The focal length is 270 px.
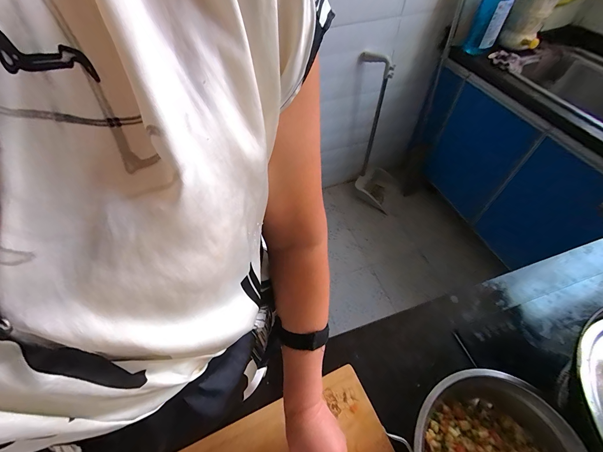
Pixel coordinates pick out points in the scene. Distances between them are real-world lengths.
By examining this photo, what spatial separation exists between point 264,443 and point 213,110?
0.466 meters

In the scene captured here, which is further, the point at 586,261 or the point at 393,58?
the point at 393,58

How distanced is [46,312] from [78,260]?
24 mm

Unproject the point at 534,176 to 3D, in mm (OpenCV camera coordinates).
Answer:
(924, -195, 1090)

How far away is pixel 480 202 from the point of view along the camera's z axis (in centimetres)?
145.6

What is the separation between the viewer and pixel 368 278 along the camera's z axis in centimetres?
136.0

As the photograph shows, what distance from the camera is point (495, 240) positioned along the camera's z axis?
1.425 metres

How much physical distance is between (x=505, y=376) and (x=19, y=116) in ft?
1.833

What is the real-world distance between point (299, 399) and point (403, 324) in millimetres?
259

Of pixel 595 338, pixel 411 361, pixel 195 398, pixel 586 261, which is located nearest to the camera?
pixel 195 398

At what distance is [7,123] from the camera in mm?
103

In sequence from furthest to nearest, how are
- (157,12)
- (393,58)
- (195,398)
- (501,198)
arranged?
(501,198) → (393,58) → (195,398) → (157,12)

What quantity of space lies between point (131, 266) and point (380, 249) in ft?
4.679

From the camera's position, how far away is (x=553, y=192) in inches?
41.64

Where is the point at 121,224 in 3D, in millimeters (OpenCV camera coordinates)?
(-78, 0, 119)

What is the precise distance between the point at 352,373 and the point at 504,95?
1.138 m

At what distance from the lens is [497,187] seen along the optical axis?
132.5 cm

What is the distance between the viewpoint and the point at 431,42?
46.70 inches

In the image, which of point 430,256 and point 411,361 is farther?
point 430,256

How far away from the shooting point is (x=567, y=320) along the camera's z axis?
0.496 m

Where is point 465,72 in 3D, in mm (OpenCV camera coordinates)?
(678, -636, 1137)

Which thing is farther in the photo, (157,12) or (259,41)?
(259,41)

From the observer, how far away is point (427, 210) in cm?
159.2
